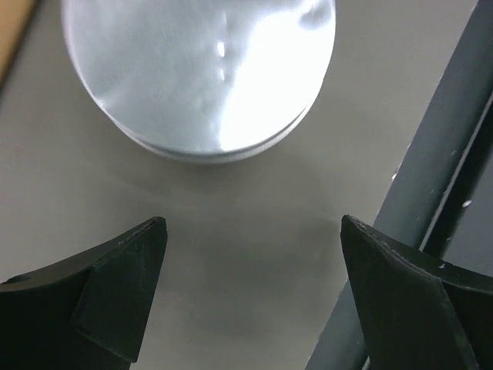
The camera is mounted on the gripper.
[request] Should the hand be moved left or right to match up with the round lid?
[reply] left
